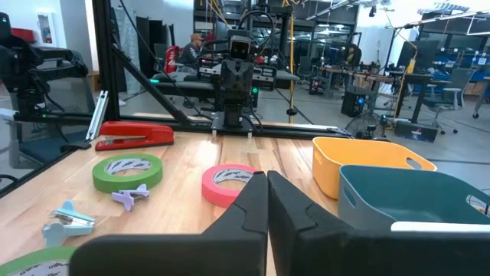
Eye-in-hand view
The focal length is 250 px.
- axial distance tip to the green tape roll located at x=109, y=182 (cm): 26.6
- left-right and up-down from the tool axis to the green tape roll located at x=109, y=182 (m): left 0.234, down 0.157
